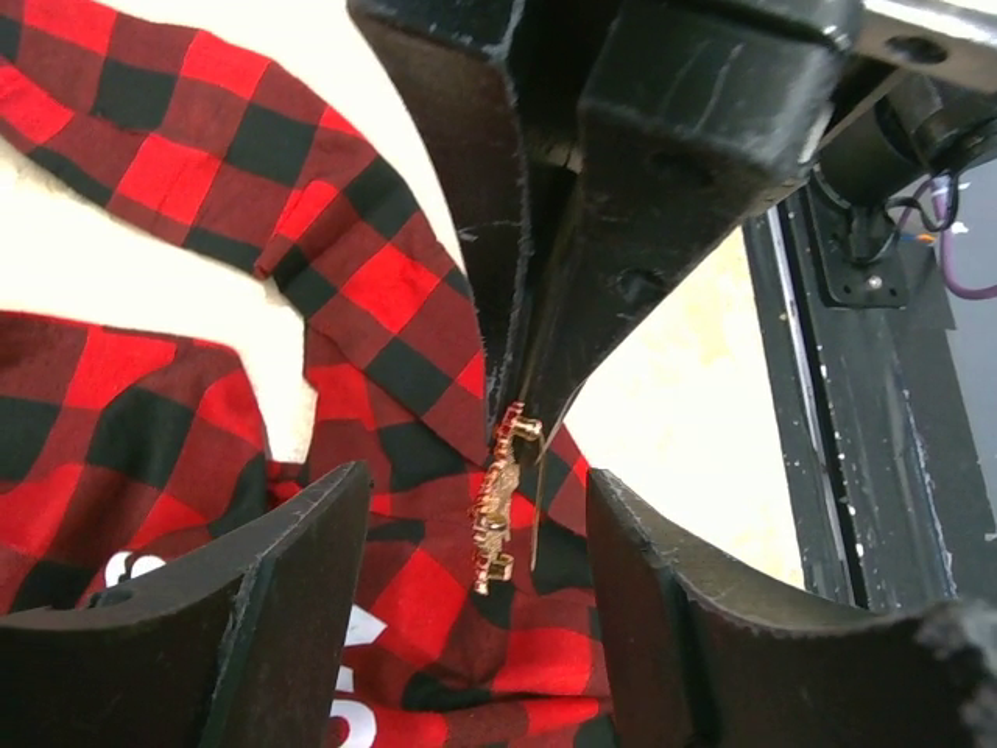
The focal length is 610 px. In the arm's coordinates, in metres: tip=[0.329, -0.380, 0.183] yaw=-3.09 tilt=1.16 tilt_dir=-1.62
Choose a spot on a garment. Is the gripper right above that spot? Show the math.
Garment: at (133, 435)
Going straight down, the gripper lands at: (475, 479)
Gap right in the picture ≈ -0.123 m
Gap up in the picture ≈ 0.033 m
Picture right, in the arm's axes = (cos(yaw), sin(yaw)) = (cos(-3.09), sin(-3.09)) = (-0.999, -0.052)
Picture up, in the arm's axes = (-sin(yaw), cos(yaw)) = (0.052, -0.999)
Move = gap right × picture right + gap up × picture up = -0.123 × (-0.999, -0.052) + 0.033 × (0.052, -0.999) = (0.125, -0.027) m
Goal = tip + move = (0.329, -0.380) + (0.125, -0.027) = (0.454, -0.407) m
Length of the move = √(0.125² + (-0.027)²) = 0.128 m
Lined up (within 0.02 m)? 0.128 ≥ 0.02, so no
